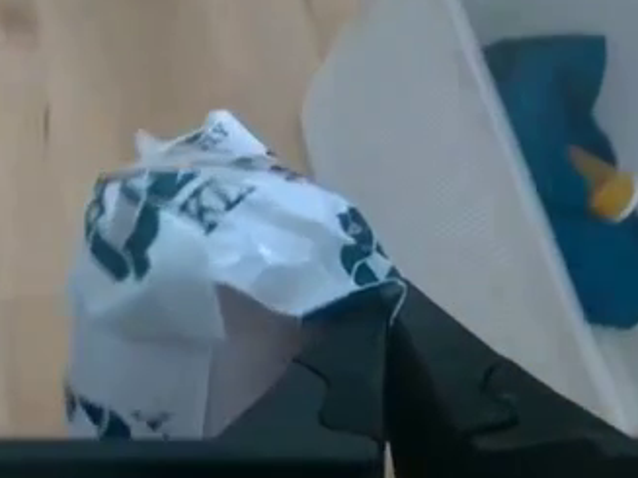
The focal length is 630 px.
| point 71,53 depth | 47.7cm |
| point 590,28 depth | 53.8cm |
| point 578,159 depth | 53.9cm |
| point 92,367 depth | 11.4cm |
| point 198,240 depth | 10.1cm |
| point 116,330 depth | 10.9cm |
